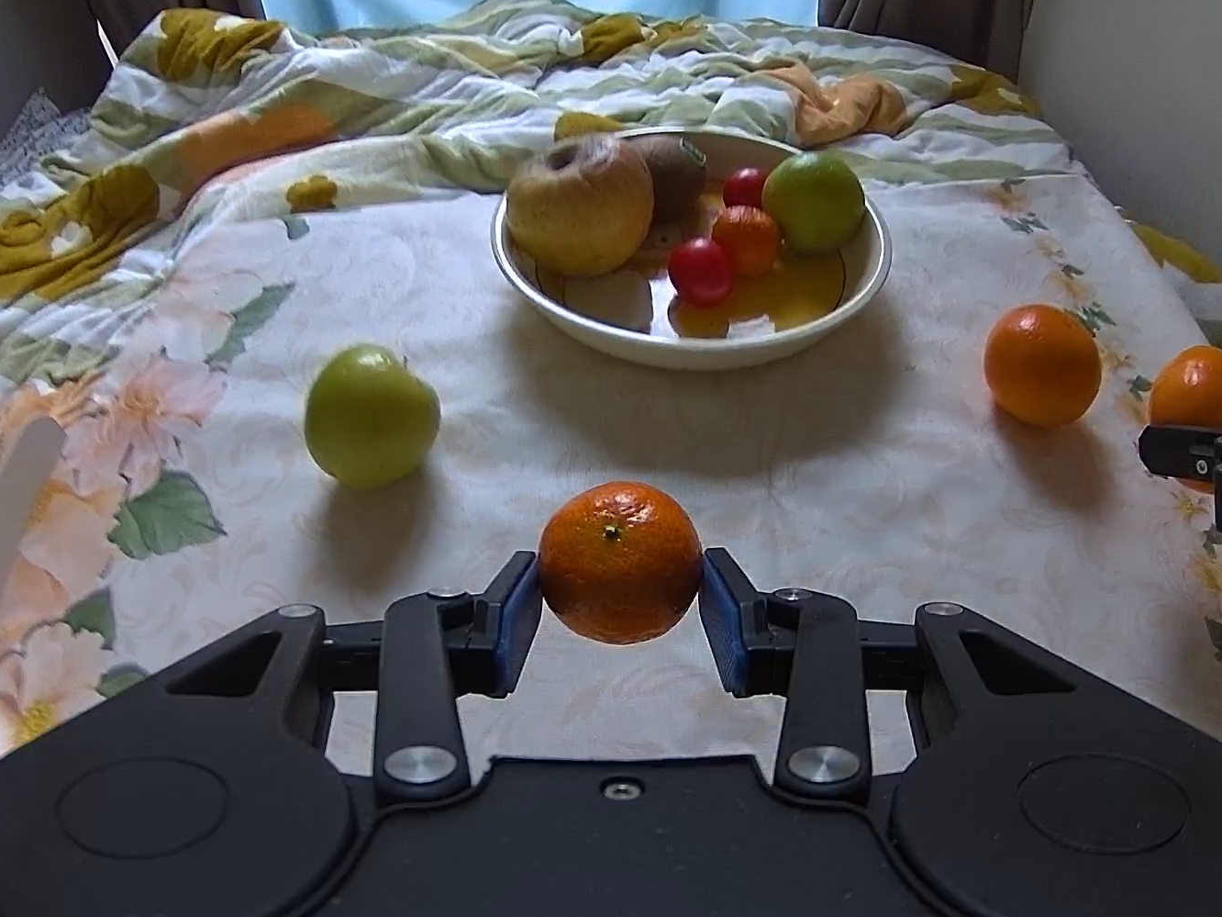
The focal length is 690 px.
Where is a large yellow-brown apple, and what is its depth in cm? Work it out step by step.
Location: (578, 207)
Edges: (506, 205), (652, 205)
Apparent size = 652 - 506 = 146 px
Physical size ~ 6.8 cm
Distance from the camera = focal length * physical size / apparent size = 690 * 6.8 / 146 = 32.1 cm
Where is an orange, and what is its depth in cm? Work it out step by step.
Location: (619, 551)
Edges: (539, 563), (700, 563)
Apparent size = 700 - 539 = 161 px
Physical size ~ 3.2 cm
Distance from the camera = focal length * physical size / apparent size = 690 * 3.2 / 161 = 13.7 cm
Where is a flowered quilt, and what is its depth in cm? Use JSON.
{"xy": [267, 199], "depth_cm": 69.8}
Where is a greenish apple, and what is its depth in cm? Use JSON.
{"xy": [370, 414], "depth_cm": 23.6}
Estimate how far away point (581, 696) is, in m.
0.21
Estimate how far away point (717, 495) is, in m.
0.26
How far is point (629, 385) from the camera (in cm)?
29.5
